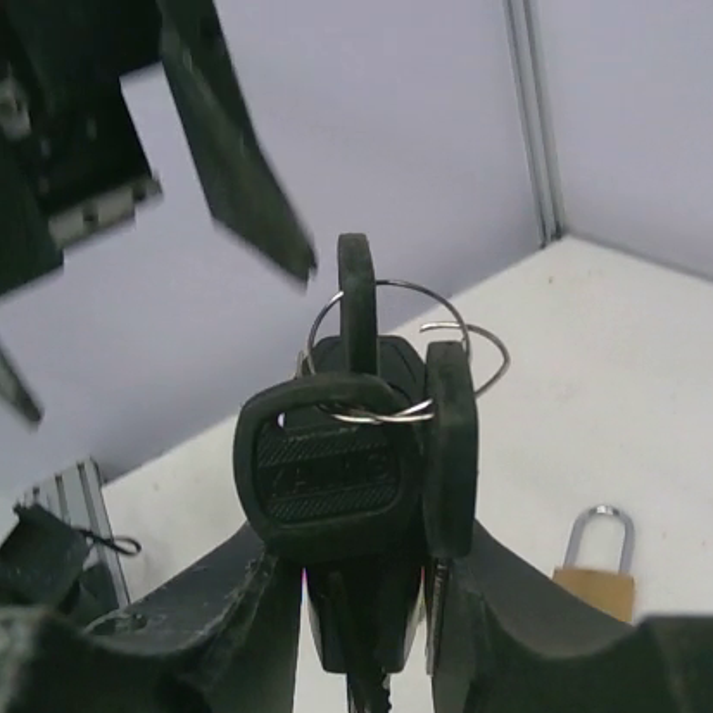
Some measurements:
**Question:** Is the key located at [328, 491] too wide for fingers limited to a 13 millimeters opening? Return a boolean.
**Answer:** true

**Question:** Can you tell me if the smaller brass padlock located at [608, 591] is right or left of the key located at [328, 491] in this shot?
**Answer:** right

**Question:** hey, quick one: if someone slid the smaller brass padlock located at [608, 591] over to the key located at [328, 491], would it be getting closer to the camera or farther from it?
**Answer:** closer

